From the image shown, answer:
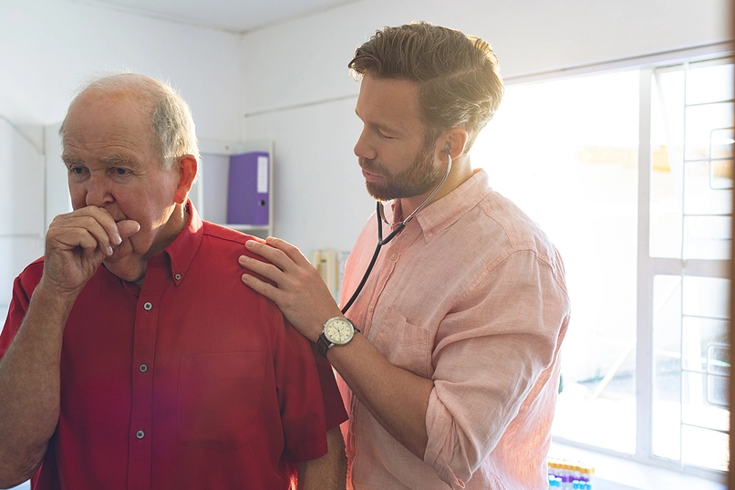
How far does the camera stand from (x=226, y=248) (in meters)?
1.42

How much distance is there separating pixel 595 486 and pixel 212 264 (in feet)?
7.58

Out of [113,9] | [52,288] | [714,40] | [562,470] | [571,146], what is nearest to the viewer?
[52,288]

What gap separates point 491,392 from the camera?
48.2 inches

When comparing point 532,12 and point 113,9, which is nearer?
point 532,12

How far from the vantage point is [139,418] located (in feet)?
4.08

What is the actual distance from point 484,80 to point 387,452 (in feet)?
2.71

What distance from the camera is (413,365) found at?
137 centimetres

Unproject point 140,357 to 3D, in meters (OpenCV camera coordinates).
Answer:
(-0.43, 0.21, 1.26)

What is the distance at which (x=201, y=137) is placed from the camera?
4405 mm

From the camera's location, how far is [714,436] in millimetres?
2847

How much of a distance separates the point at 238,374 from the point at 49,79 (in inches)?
126

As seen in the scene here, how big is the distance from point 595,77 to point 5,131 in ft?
10.1

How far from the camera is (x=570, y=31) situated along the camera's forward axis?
9.43 ft

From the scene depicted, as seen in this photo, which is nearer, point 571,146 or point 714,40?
point 714,40

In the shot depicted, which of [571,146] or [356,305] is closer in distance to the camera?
[356,305]

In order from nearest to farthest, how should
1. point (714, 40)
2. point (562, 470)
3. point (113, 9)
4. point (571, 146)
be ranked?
point (714, 40) → point (562, 470) → point (113, 9) → point (571, 146)

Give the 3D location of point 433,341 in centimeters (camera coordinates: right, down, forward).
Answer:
(14, 20, 137)

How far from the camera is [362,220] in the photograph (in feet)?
12.6

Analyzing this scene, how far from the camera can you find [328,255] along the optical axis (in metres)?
4.03

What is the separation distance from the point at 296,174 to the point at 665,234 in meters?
2.28

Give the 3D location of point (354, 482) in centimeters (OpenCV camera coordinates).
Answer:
(-3, 52, 145)

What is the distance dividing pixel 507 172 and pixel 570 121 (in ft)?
3.62
